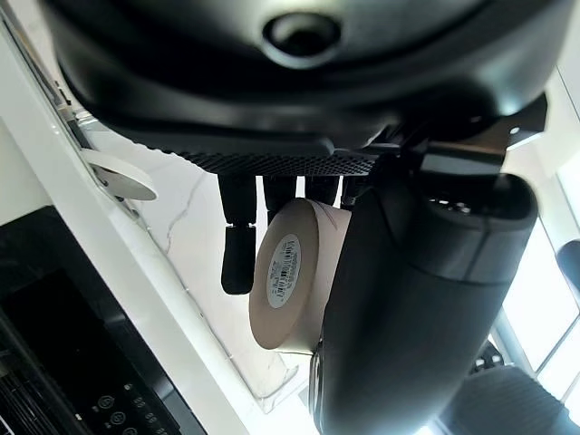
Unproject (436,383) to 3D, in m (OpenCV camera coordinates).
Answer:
(0.032, 0.037, 0.066)

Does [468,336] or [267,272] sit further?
[267,272]

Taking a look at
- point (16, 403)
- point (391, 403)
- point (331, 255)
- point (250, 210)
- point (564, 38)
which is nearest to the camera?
point (564, 38)

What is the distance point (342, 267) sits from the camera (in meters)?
0.074

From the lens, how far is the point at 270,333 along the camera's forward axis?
4.59 inches

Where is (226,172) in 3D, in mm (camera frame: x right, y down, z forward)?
(-30, -22, 105)

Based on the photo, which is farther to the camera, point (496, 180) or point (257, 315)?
point (257, 315)

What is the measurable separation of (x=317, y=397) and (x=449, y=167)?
80 mm

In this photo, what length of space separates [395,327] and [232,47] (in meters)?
0.064

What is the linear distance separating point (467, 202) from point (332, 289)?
1.64 inches

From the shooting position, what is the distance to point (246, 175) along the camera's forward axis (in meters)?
0.130

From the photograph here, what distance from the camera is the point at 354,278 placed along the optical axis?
6.8cm

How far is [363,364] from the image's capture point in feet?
0.227

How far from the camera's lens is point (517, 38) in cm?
4.0

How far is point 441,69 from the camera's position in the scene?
4.5cm

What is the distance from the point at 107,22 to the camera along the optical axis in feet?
0.135

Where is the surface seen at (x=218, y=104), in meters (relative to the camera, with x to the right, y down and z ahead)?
(-0.016, -0.023, 0.051)

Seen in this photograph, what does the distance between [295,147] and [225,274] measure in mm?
103

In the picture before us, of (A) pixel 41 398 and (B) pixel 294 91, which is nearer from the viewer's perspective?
(B) pixel 294 91

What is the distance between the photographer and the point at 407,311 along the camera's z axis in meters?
0.060

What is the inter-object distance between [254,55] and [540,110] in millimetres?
57

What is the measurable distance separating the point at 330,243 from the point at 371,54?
0.224ft

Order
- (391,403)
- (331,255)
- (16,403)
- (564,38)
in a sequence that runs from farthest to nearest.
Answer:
(16,403) → (331,255) → (391,403) → (564,38)
